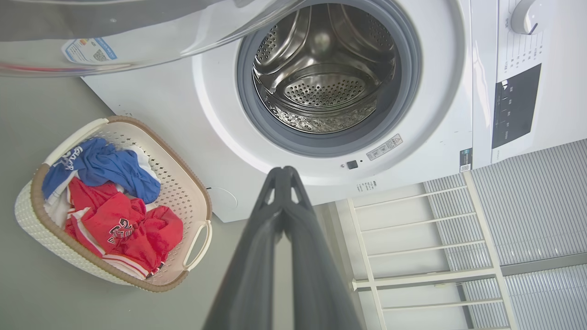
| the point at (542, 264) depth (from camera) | 144.6 cm |
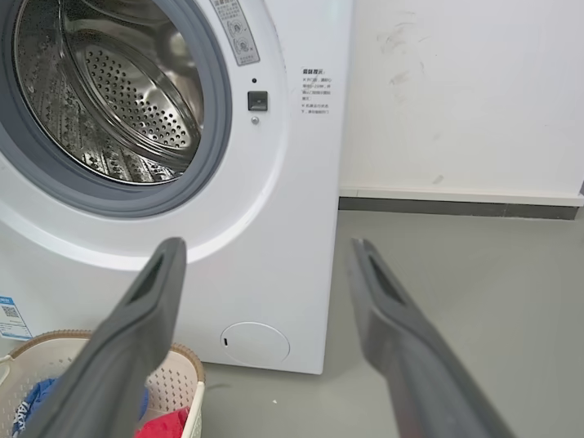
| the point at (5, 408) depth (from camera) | 52.4 cm |
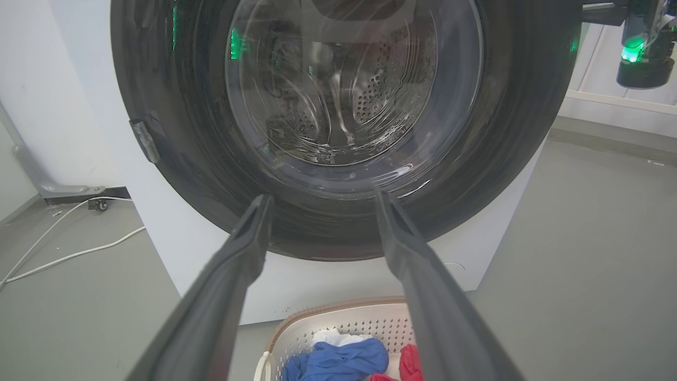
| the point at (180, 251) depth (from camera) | 39.8 cm |
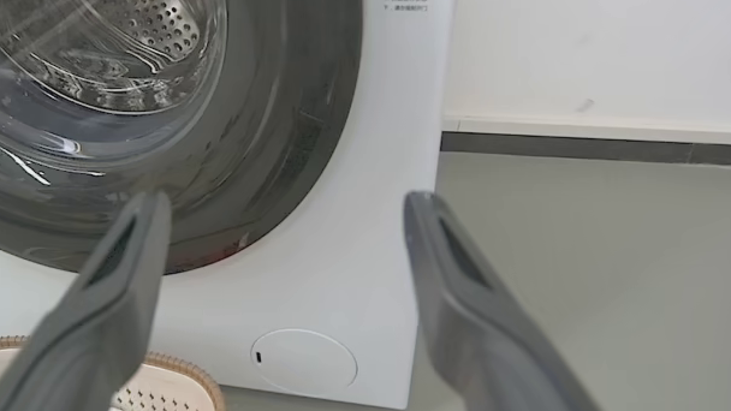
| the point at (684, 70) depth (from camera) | 103.1 cm |
